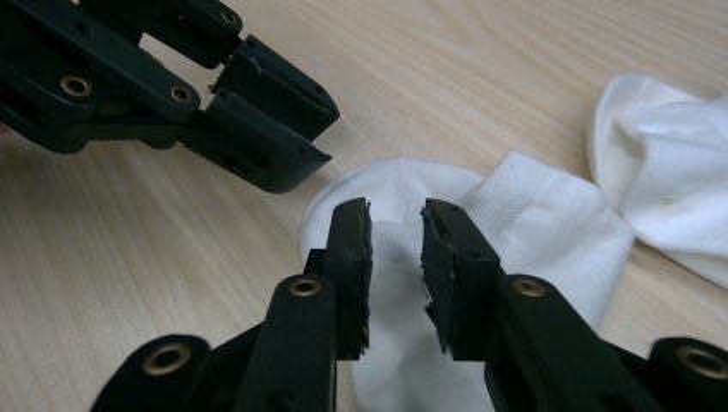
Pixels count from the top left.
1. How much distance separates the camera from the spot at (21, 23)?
81 mm
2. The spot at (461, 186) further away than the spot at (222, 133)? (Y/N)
Y
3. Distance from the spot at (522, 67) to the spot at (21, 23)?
184 mm
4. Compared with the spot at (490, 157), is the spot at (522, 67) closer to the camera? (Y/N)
N
